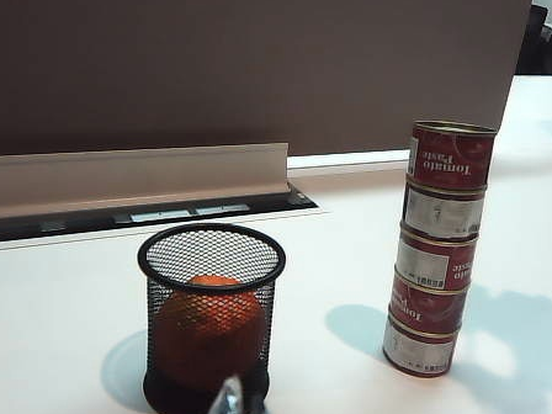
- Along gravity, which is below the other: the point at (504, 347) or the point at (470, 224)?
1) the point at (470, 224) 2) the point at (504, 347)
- 2
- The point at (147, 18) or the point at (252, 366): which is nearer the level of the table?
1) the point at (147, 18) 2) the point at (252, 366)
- 2
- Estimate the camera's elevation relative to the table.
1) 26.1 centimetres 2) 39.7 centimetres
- 1
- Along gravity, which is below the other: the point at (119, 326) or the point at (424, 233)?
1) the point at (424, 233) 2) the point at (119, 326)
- 2
